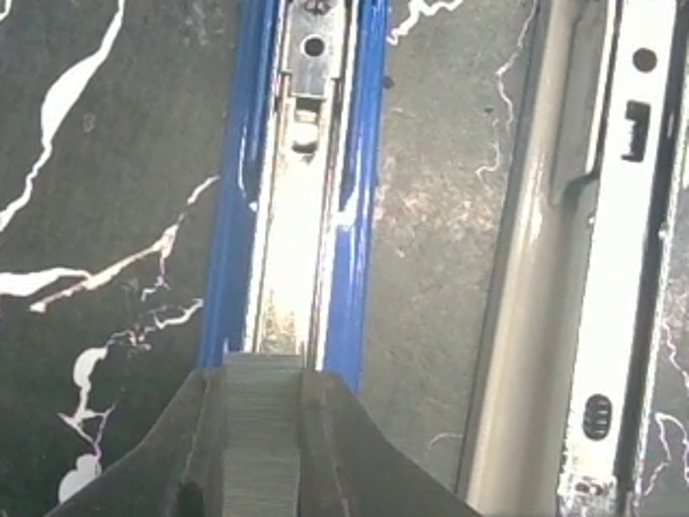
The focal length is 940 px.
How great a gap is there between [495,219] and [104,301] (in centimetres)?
8.8

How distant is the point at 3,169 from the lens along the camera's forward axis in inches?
8.02

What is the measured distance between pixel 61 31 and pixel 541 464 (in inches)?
5.47

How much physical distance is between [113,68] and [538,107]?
0.309 ft

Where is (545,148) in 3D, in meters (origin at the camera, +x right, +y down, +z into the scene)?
(0.043, -0.024, 0.205)

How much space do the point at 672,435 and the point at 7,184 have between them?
0.157m

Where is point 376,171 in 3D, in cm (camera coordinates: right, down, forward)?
(0.7, -1.9, 20.5)

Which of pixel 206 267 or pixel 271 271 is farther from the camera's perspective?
pixel 206 267

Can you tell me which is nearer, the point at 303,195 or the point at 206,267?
the point at 303,195

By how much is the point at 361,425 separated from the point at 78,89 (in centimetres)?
12.3

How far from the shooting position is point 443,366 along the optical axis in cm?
20.8

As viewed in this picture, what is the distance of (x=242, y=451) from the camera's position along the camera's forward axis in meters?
0.139

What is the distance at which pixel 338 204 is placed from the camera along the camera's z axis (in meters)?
0.182

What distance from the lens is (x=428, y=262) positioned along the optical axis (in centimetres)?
20.9

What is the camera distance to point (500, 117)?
213mm

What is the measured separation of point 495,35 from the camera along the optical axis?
21.4 cm

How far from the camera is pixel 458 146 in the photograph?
21.1 centimetres

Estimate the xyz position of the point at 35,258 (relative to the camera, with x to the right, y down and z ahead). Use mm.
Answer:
(-69, 0, 203)

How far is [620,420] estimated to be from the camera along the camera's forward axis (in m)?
0.183

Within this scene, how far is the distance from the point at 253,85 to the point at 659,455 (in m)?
0.119

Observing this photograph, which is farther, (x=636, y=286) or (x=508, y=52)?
(x=508, y=52)
